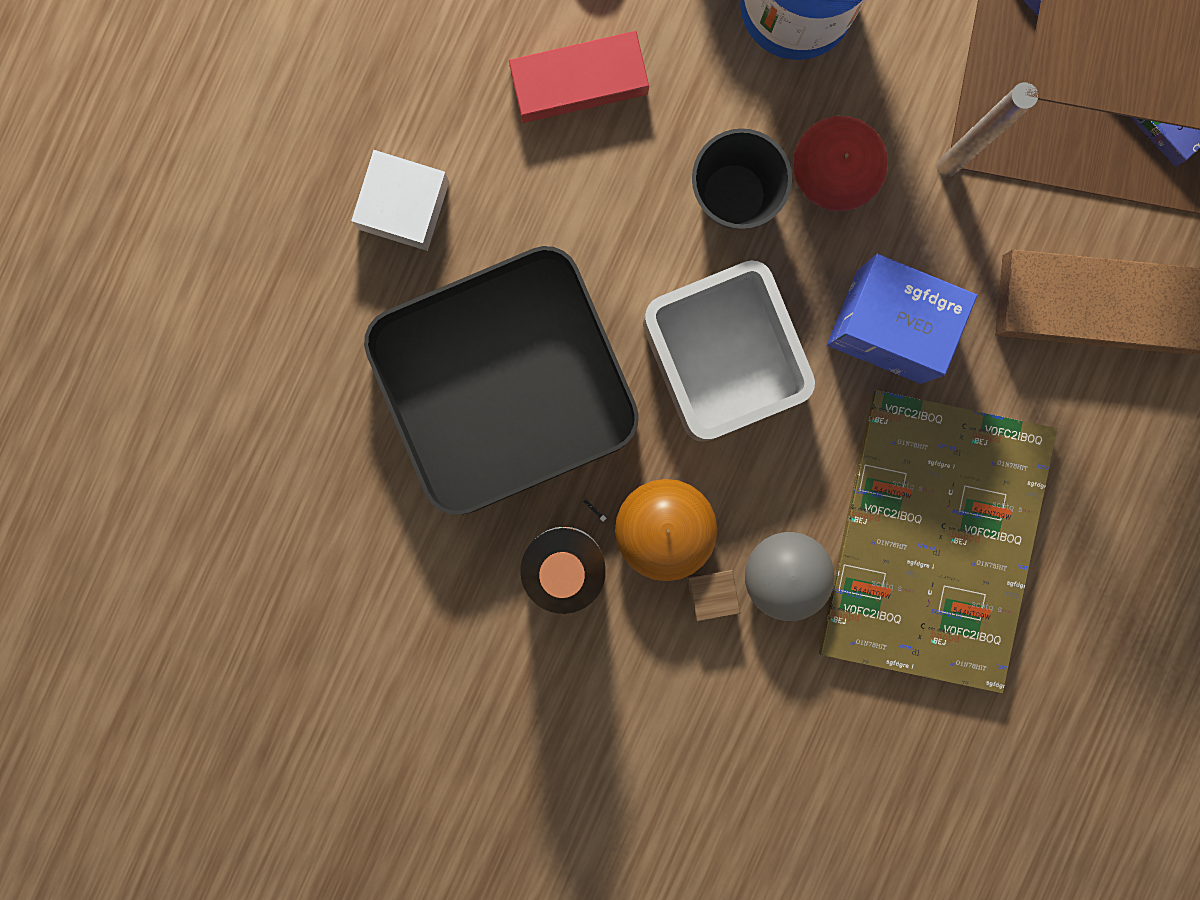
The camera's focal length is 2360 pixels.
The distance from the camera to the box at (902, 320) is 5ft.
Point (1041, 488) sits 6ft from the camera.
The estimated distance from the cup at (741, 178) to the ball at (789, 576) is 1ft.
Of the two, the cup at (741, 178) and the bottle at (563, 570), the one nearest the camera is the bottle.
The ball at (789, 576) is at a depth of 6ft.
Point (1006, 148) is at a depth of 6ft.
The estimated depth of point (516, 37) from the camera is 6ft.
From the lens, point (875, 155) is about 6ft away.
